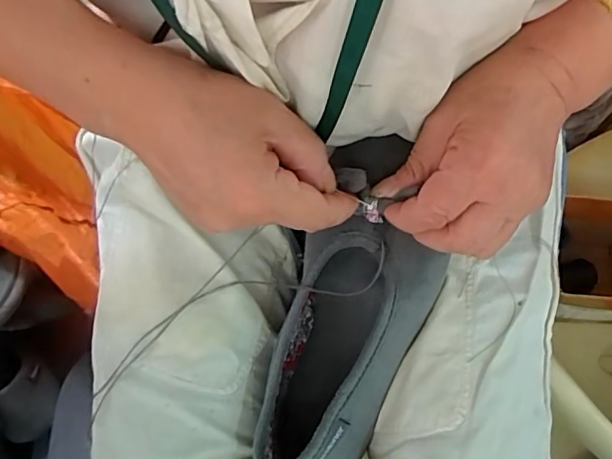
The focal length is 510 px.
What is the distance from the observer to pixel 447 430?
0.30m

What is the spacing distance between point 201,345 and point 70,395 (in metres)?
0.41

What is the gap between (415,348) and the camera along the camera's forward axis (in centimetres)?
32.5

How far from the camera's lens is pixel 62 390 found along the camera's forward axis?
652 mm

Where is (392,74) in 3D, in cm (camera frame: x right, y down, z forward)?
(4.2, -7.4, 24.6)

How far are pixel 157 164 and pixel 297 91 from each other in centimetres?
7.9

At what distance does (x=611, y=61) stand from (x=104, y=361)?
353 millimetres

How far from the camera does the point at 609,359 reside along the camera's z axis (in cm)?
72.4

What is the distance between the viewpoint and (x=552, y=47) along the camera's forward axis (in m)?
0.27

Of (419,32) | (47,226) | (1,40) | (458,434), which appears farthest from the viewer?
(47,226)

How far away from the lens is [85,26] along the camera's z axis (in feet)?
0.81

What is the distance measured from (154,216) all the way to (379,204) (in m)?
0.16

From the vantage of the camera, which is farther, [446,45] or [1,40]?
[1,40]

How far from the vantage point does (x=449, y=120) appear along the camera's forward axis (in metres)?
0.27

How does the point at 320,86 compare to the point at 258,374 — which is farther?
the point at 258,374

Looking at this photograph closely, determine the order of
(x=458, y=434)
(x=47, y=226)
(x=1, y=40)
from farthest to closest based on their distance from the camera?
(x=47, y=226) > (x=458, y=434) > (x=1, y=40)

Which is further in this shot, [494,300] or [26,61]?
[494,300]

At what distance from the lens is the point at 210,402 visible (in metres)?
0.32

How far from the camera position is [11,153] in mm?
745

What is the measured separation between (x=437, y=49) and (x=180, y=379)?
23.8cm

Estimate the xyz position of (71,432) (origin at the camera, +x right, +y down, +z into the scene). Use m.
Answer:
(-0.267, 0.234, 0.611)

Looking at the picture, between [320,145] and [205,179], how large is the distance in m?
0.07

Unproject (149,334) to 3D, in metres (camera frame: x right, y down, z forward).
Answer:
(-0.096, 0.066, 0.328)
